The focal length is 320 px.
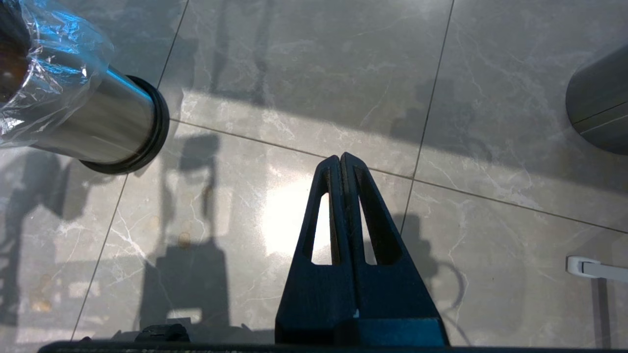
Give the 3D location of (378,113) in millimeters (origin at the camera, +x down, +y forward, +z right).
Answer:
(-138, 658, 129)

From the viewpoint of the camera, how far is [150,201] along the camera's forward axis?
66.7 cm

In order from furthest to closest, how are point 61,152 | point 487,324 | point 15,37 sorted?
point 487,324 > point 61,152 > point 15,37

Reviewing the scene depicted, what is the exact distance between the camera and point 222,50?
699 mm

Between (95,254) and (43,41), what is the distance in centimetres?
43.4

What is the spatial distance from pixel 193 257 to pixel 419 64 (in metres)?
0.621

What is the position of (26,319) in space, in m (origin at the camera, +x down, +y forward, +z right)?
(0.292, 0.652, -0.604)

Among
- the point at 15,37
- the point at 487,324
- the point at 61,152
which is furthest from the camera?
the point at 487,324

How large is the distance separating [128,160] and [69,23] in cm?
28.6

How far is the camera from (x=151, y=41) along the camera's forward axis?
28.07 inches

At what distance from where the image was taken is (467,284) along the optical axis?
599 millimetres

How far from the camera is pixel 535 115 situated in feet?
2.075

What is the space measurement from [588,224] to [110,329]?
971 millimetres

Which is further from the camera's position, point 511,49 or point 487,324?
point 511,49

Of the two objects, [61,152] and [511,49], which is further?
[511,49]

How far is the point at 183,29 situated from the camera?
711mm

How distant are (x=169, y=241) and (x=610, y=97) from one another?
87.1cm

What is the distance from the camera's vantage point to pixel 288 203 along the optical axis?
646 millimetres

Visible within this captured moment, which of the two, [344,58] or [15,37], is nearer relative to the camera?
[15,37]

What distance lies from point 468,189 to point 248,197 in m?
0.443

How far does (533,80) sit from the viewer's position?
0.642 m

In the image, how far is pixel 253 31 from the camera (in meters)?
0.700

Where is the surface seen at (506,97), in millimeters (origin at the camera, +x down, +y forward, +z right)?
(-170, 641, 391)
